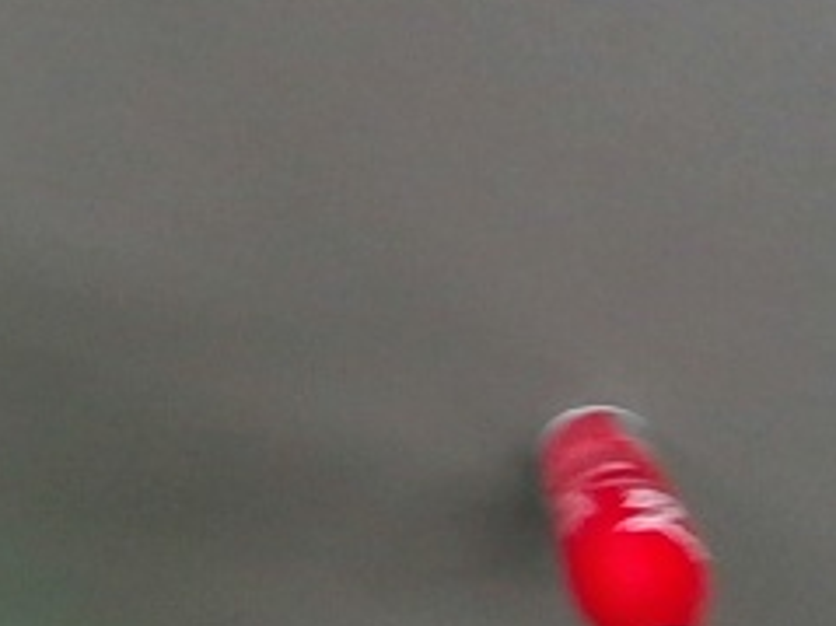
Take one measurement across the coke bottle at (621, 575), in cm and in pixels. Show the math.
Actual span ≈ 5.1 cm
Opposite edges: (568, 593), (704, 548)
Span in pixels = √((704 - 568)² + (593 - 548)²) = 143 px
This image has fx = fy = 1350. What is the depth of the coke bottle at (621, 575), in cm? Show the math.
Depth = focal length · actual span / span in pixels = 1350 · 5.1 / 143 = 48.1 cm
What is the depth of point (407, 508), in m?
0.61
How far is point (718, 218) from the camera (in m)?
0.57
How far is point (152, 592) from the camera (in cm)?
61.3
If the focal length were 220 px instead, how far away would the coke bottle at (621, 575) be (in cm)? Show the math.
Depth = focal length · actual span / span in pixels = 220 · 5.1 / 143 = 7.8 cm
